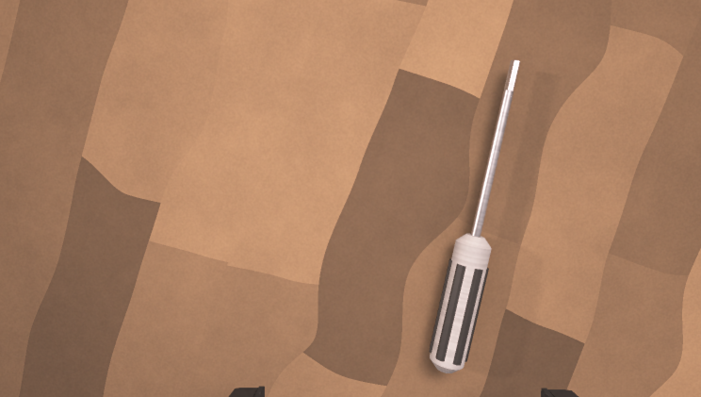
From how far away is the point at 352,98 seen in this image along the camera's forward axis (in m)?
0.155

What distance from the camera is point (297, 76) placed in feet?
0.511

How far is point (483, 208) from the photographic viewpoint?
14.8 centimetres

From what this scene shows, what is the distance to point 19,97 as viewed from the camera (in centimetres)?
16.1

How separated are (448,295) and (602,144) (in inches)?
2.96

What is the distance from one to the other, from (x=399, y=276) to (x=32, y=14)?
15.8 centimetres

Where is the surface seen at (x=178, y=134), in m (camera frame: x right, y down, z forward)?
(-0.061, -0.023, 0.160)

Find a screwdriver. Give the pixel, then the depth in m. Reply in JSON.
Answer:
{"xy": [469, 263], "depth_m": 0.146}

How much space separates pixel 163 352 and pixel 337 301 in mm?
68

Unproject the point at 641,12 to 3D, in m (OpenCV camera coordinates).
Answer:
(0.099, -0.063, 0.148)

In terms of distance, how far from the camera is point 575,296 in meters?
0.158

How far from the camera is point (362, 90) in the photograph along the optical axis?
0.155 m

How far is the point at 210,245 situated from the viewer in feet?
0.534

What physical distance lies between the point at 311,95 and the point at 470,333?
0.323 feet

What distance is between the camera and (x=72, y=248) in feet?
0.542
